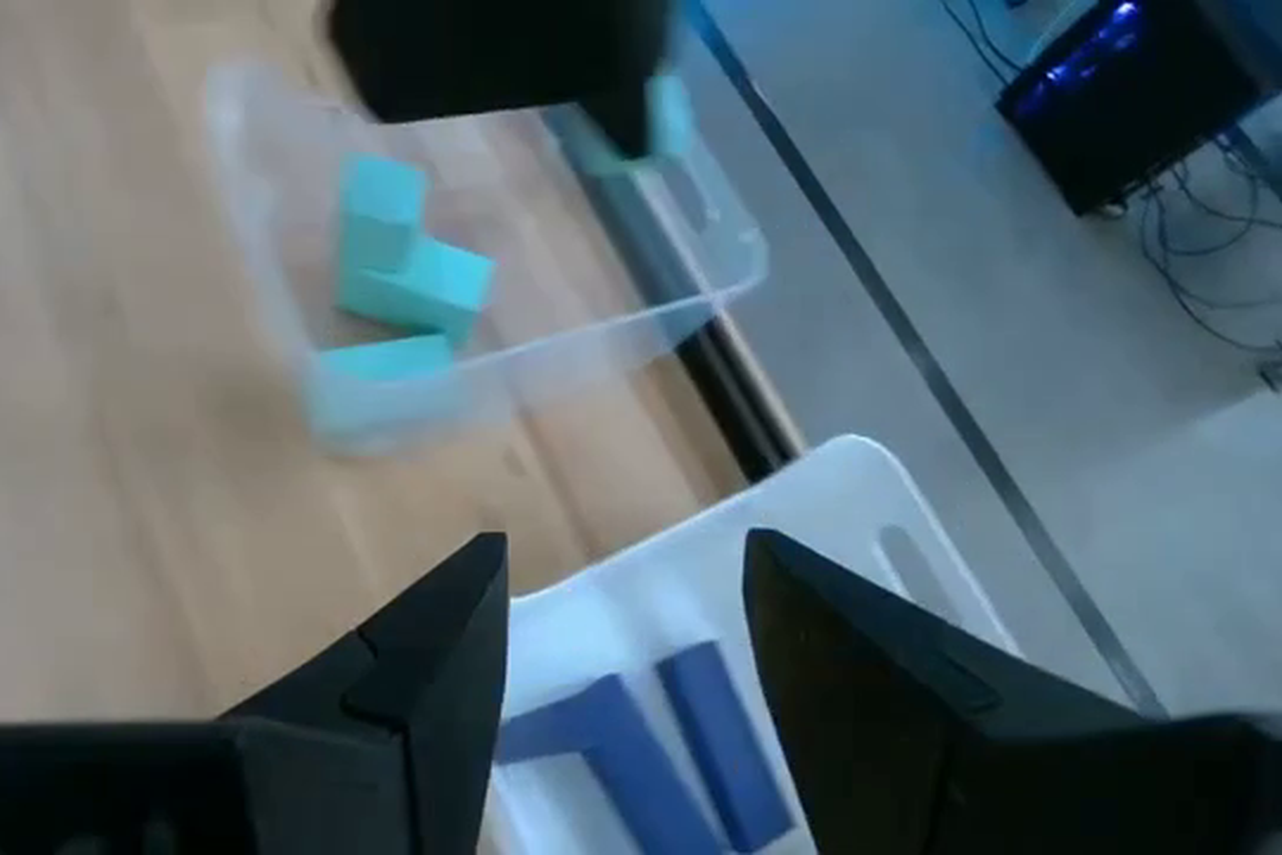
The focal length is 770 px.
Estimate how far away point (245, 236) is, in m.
0.333
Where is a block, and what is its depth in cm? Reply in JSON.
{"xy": [383, 200], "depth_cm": 28.8}
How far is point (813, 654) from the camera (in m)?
0.082
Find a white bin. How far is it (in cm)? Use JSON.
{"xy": [288, 141], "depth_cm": 36.3}
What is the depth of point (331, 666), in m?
0.068
